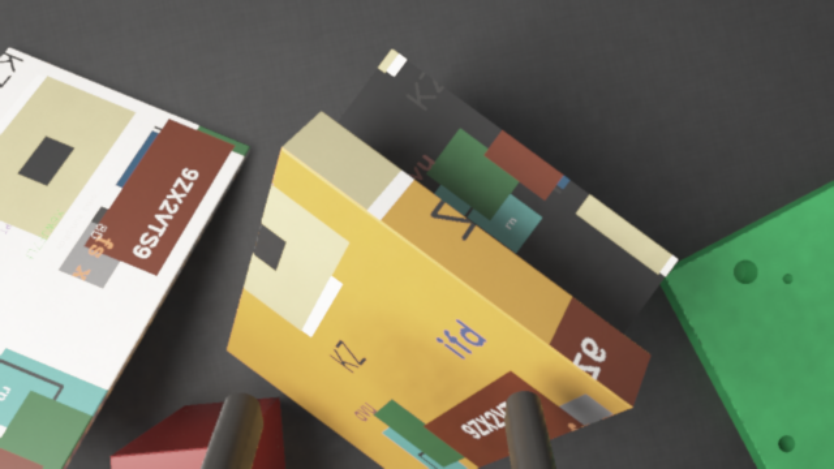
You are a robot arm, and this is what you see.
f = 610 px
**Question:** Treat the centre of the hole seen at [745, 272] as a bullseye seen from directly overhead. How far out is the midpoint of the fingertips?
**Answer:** 17 centimetres

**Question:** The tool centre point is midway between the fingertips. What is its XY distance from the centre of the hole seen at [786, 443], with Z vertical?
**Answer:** 20 centimetres

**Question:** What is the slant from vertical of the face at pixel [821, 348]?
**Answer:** 90 degrees

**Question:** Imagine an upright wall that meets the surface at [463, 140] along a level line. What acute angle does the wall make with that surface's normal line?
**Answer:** 0 degrees

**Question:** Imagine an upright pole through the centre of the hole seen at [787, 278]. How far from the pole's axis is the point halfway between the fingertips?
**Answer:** 19 centimetres

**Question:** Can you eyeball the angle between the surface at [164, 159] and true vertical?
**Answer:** 68 degrees

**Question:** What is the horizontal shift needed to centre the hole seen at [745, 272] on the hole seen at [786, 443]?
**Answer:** 9 centimetres

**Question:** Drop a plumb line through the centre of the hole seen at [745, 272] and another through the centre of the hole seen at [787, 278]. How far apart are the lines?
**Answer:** 2 centimetres

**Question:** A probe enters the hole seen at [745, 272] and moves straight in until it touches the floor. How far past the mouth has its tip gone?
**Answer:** 1 centimetre

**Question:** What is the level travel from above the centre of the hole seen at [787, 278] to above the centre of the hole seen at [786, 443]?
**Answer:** 8 centimetres

